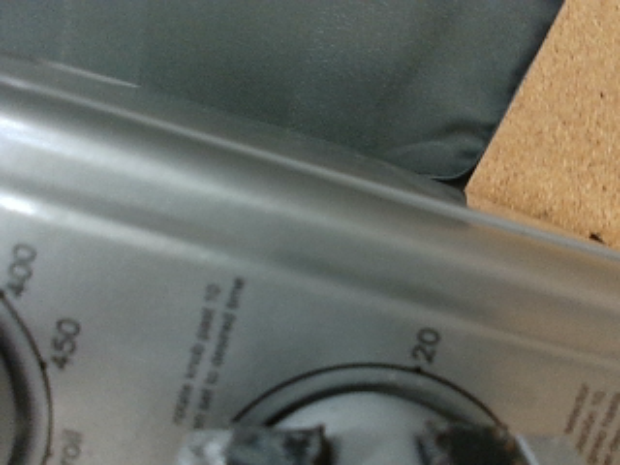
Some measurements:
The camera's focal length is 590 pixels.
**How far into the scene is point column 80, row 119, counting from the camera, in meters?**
~0.069 m

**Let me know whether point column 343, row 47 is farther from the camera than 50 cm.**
no

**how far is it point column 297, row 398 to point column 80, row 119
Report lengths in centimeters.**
~4.2 cm

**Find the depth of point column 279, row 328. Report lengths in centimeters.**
~7.0 cm

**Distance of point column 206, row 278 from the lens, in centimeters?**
~6.8 cm

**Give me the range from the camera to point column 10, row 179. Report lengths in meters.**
~0.066 m

